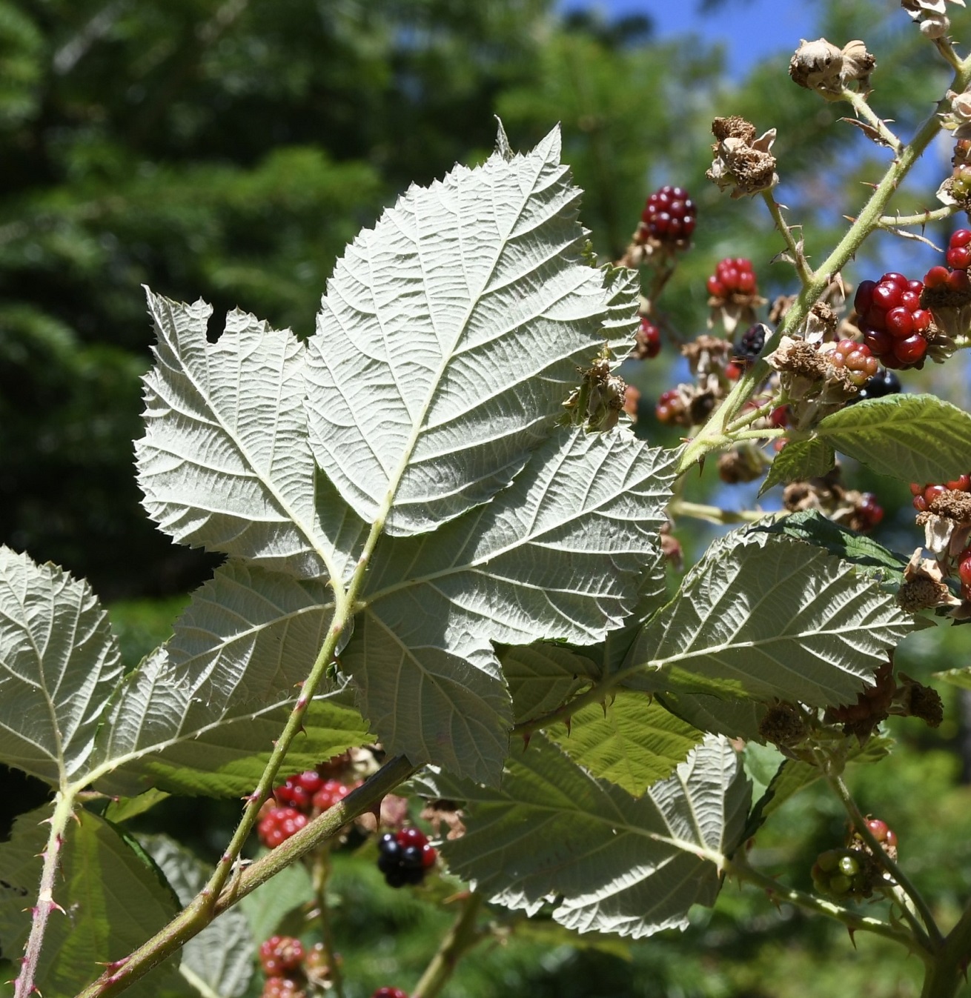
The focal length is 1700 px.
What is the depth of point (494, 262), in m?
0.293
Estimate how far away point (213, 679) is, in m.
0.299
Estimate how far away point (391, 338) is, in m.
0.296
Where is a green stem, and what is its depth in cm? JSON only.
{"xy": [820, 905], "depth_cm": 34.2}
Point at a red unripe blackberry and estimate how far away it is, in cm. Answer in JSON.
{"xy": [895, 318], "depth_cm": 31.8}
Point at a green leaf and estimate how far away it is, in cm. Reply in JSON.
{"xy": [457, 339], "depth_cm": 29.4}
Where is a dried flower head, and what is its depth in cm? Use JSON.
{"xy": [832, 67], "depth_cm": 33.7}
